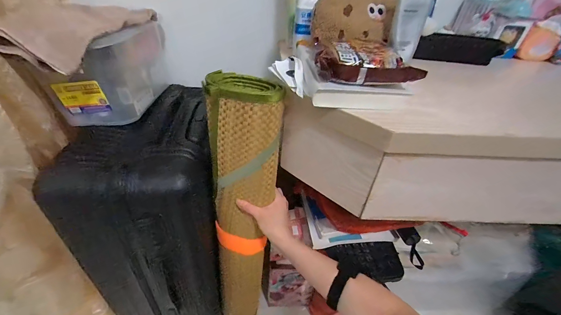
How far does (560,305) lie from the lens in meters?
0.657

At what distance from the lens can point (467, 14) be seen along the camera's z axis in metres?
0.620

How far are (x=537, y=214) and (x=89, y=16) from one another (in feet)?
2.900

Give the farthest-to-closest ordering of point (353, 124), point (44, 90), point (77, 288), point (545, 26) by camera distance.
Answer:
point (545, 26) → point (77, 288) → point (44, 90) → point (353, 124)

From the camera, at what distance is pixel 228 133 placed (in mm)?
439

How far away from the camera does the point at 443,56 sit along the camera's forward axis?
72.6cm

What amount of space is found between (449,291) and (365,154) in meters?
0.744

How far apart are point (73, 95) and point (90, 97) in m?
0.026

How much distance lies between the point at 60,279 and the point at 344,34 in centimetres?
73.2

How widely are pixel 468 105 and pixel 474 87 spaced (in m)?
0.071

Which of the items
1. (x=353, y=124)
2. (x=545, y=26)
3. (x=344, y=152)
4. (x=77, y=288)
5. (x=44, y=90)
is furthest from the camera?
(x=545, y=26)

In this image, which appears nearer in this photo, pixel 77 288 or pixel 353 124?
pixel 353 124

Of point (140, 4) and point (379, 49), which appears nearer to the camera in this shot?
point (379, 49)

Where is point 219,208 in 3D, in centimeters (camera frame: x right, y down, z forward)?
(-13.6, 11.4, 56.7)

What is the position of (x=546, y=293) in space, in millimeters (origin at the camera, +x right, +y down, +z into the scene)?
(702, 358, 667)

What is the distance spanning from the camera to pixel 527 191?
413mm

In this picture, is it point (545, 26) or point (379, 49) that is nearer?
point (379, 49)

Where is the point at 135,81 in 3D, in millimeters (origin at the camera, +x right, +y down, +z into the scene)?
(-298, -157, 521)

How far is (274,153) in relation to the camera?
471 mm

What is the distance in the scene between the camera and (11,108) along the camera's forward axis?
0.403 m

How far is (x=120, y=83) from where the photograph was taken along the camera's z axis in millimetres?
493

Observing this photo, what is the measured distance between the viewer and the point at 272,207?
1.761 ft

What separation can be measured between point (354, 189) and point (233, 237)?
316mm
